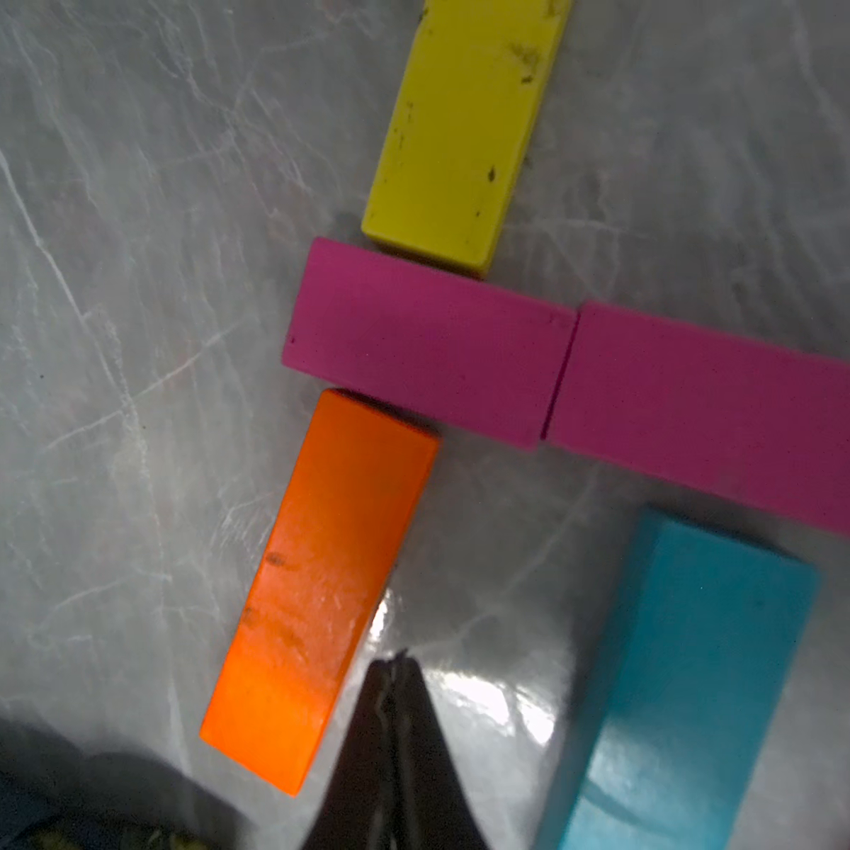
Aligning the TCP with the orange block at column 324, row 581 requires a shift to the left.
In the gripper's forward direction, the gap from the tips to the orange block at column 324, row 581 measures 2 cm.
